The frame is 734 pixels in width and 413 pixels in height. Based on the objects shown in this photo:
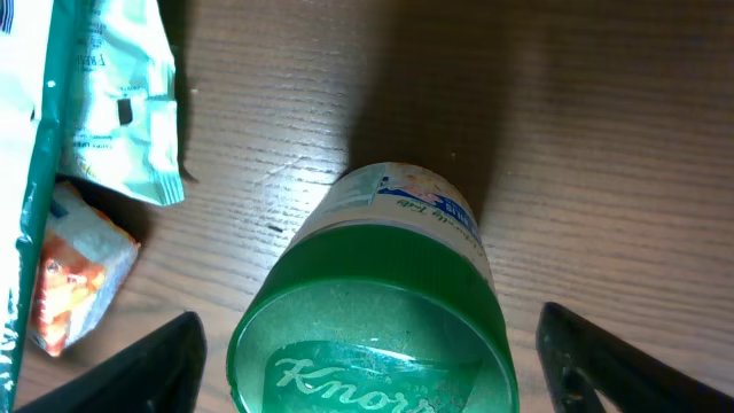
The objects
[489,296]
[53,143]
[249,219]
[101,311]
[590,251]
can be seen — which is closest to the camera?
[489,296]

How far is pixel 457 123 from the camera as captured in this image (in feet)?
0.455

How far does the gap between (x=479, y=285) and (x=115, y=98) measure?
13.9 centimetres

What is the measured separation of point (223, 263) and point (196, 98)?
3.04 inches

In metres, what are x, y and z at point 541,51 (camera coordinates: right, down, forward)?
(0.061, -0.052, 0.126)

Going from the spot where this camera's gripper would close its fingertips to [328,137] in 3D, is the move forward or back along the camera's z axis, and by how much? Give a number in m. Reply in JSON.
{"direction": "forward", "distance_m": 0.054}

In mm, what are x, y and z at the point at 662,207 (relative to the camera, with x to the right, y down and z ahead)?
(112, 1, 138)

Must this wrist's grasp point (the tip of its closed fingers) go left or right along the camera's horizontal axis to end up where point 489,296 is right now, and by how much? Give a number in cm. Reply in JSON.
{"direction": "right", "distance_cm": 2.9}

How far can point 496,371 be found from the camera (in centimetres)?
7.4

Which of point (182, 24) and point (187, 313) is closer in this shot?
point (187, 313)

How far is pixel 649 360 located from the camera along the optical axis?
6.5cm

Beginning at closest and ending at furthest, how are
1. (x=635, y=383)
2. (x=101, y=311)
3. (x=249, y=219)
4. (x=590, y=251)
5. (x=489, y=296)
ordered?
(x=635, y=383)
(x=489, y=296)
(x=590, y=251)
(x=249, y=219)
(x=101, y=311)

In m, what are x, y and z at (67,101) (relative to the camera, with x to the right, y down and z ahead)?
(-0.101, -0.035, 0.125)

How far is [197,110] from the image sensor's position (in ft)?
0.503

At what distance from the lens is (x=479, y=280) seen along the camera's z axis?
0.287 ft

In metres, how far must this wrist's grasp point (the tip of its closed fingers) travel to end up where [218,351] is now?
0.141

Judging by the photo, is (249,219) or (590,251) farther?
(249,219)

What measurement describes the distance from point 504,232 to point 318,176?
3.13 inches

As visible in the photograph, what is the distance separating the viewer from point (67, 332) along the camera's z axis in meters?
0.175

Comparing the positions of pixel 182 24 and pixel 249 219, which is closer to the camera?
pixel 182 24

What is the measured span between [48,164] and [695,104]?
222mm

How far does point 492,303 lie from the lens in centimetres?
8.5

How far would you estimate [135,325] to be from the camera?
206mm

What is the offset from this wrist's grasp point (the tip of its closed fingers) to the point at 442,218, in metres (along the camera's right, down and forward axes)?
(0.022, -0.031, 0.008)

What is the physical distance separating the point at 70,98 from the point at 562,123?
173mm

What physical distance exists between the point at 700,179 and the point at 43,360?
13.86 inches

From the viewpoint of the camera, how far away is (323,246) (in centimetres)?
8.5
